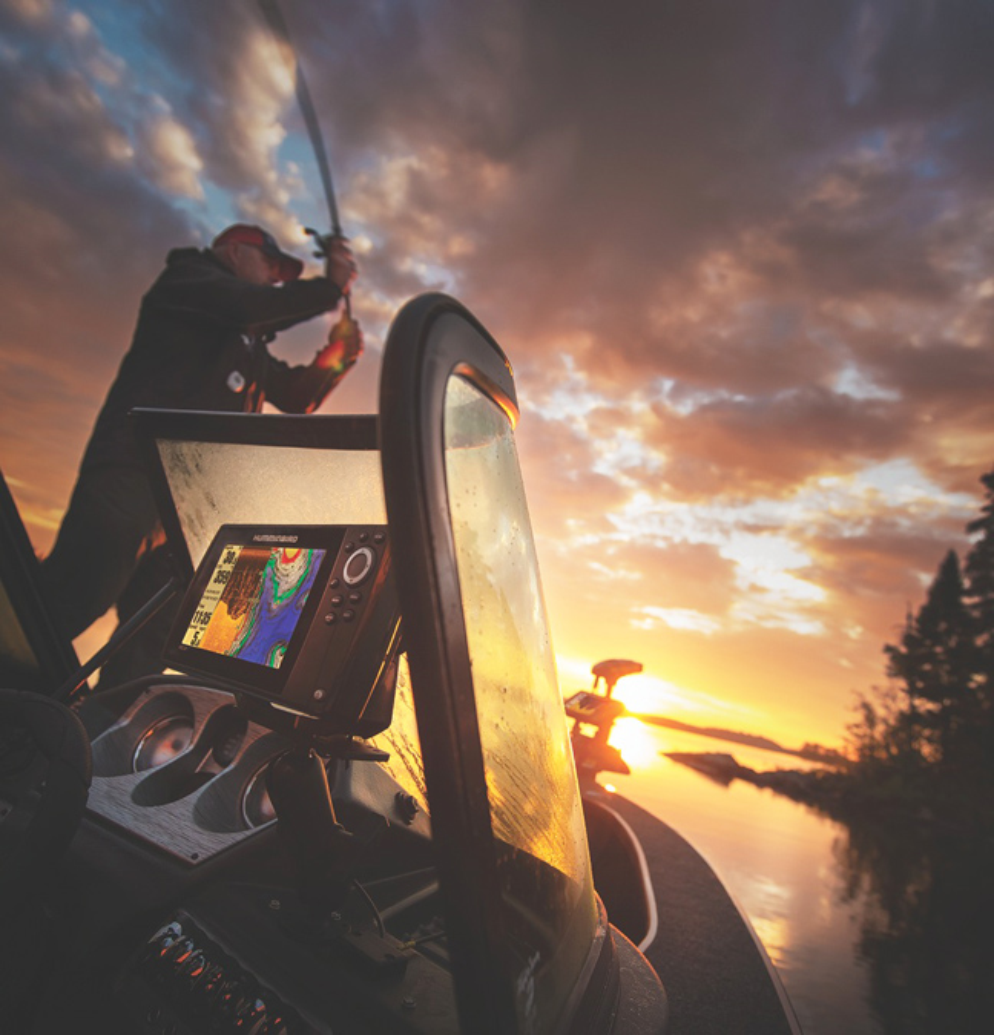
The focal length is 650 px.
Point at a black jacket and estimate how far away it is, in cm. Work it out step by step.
Location: (209, 350)
Edges: (83, 457), (332, 282)
Size in pixels = sqrt((332 - 83)^2 + (457 - 282)^2) = 304 px
Physical size: about 91.3 cm
Depth = focal length * physical size / size in pixels = 650 * 91.3 / 304 = 195.2 cm
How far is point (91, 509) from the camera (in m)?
1.718
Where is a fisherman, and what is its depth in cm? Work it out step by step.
Location: (189, 371)
Edges: (65, 634), (281, 252)
Size in pixels = sqrt((281 - 65)^2 + (634 - 252)^2) = 439 px
Physical size: about 131.0 cm
Depth = focal length * physical size / size in pixels = 650 * 131.0 / 439 = 194.0 cm
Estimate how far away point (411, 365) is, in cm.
68.8
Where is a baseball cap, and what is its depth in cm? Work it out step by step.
Location: (263, 246)
Edges: (221, 230), (301, 269)
Size in pixels = sqrt((301 - 221)^2 + (269 - 230)^2) = 89 px
Physical size: about 30.6 cm
Depth = focal length * physical size / size in pixels = 650 * 30.6 / 89 = 223.5 cm
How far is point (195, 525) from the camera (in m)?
1.271
